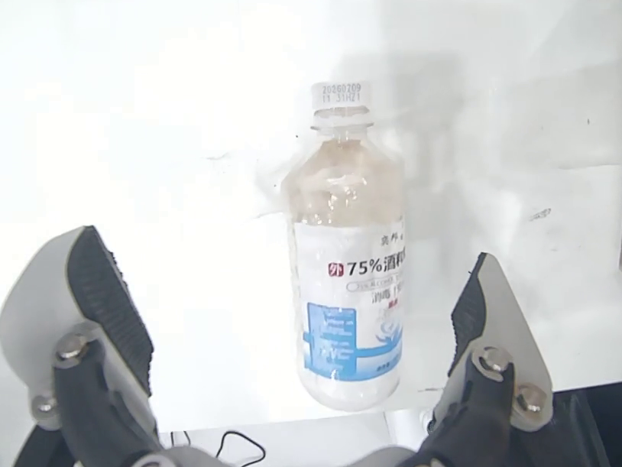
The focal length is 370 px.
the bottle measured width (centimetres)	6
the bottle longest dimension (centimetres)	18
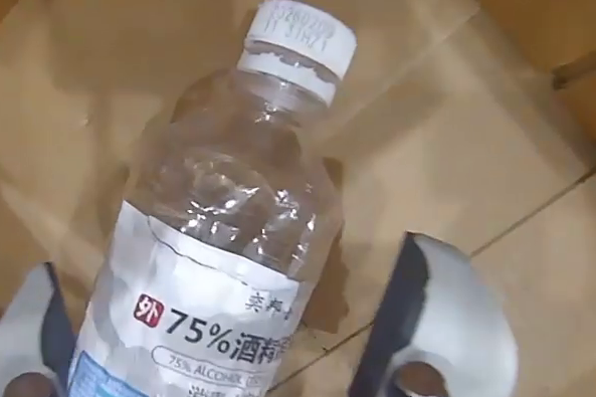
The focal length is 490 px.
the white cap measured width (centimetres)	2
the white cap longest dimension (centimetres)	3
